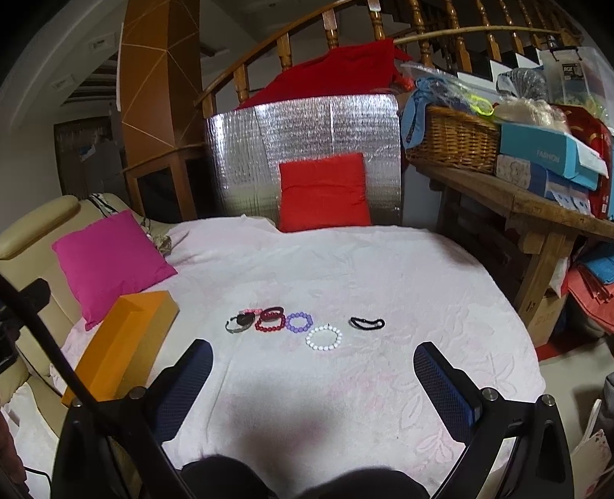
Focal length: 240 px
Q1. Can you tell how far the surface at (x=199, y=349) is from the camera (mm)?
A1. ~96 mm

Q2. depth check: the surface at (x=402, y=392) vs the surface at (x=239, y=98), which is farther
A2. the surface at (x=239, y=98)

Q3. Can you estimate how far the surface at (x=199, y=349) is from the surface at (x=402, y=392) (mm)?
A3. ~329 mm

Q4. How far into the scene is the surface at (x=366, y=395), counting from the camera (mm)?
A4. ~308 mm

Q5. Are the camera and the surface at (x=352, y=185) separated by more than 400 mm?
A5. yes

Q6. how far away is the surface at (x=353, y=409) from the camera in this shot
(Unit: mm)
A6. ~290 mm

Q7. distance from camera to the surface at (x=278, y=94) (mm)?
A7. ~1025 mm

